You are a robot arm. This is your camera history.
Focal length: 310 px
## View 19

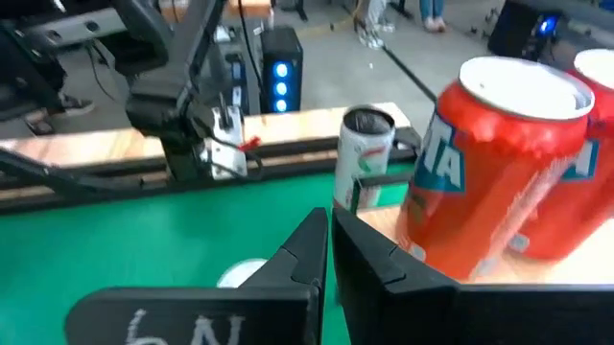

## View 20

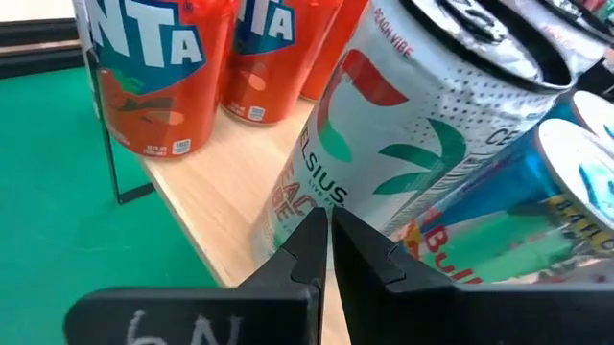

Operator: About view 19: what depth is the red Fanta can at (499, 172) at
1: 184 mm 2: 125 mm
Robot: 2: 125 mm
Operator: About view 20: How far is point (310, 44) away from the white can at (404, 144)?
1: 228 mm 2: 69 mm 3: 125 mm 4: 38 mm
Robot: 3: 125 mm
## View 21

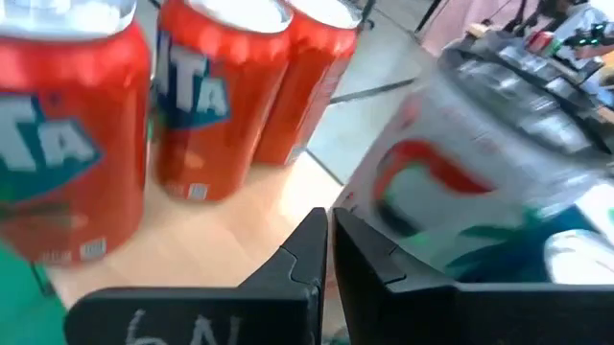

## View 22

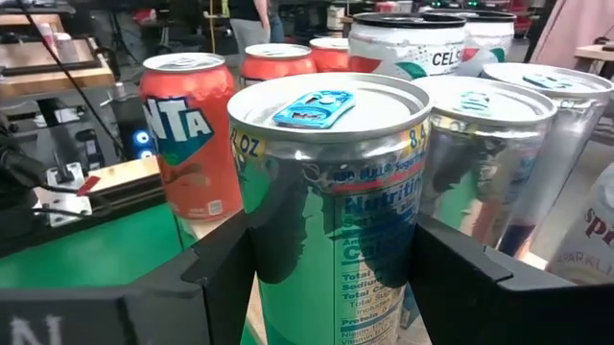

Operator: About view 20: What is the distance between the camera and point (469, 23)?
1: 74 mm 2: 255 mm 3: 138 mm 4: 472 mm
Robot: 1: 74 mm
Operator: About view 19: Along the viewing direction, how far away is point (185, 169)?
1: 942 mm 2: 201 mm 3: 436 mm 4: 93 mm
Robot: 3: 436 mm
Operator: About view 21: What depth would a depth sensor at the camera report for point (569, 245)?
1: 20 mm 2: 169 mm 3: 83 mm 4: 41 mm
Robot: 3: 83 mm
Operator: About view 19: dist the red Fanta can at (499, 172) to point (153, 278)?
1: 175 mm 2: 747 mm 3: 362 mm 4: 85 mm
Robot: 3: 362 mm
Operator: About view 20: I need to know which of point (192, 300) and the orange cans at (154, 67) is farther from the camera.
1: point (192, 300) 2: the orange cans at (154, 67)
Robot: 2: the orange cans at (154, 67)
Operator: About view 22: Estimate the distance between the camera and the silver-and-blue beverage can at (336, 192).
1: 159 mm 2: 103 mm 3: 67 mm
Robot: 3: 67 mm
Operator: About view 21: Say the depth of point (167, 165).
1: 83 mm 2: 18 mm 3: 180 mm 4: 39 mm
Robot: 3: 180 mm
